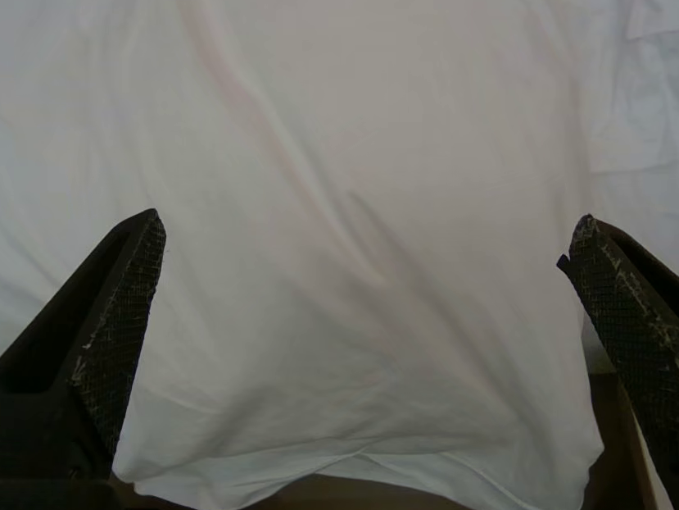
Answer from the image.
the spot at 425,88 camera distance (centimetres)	34.1
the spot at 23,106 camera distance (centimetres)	40.6
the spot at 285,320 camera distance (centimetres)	33.4
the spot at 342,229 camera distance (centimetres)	32.3
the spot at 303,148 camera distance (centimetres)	33.6
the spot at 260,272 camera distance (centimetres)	33.2
